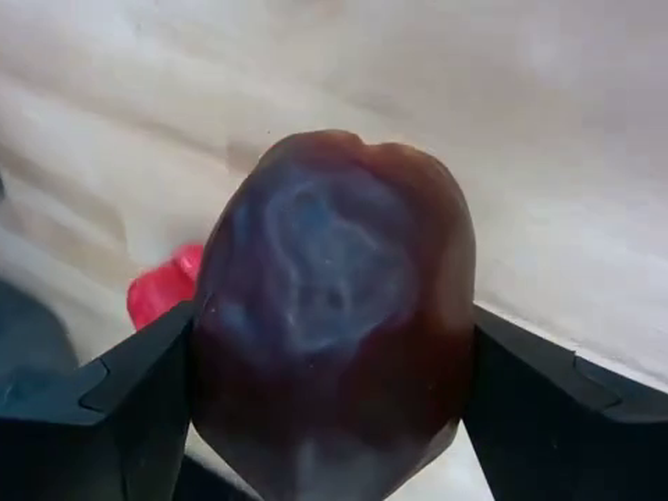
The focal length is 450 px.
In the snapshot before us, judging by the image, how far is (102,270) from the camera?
0.301 metres

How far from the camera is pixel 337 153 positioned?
0.081m

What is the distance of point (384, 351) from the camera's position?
0.076 m

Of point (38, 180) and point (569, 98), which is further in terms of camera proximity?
point (38, 180)

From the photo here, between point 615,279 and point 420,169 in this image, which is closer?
point 420,169

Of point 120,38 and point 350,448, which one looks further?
point 120,38

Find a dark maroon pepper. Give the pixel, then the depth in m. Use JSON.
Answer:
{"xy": [333, 313], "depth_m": 0.075}

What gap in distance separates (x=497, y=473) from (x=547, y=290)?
0.282 ft

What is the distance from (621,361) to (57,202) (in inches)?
11.68

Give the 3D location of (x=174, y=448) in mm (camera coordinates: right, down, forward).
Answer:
(-30, 37, 81)

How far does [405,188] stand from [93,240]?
0.259 m

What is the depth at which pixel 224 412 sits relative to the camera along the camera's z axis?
82mm

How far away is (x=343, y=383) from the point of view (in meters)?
0.075

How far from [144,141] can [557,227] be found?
0.166 meters

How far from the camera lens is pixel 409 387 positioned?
7.9 centimetres

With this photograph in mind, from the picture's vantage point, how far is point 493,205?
0.145 m

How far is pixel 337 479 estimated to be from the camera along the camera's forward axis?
7.8 centimetres

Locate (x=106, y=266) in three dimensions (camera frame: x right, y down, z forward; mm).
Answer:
(-154, 11, 293)
